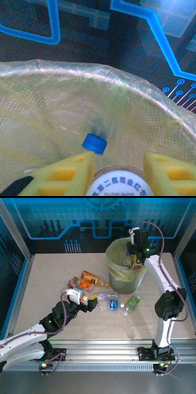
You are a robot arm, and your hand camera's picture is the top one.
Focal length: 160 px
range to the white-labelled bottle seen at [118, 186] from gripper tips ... 2.6 cm
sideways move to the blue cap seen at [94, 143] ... 2.9 cm left
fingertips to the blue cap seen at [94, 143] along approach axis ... 8.5 cm
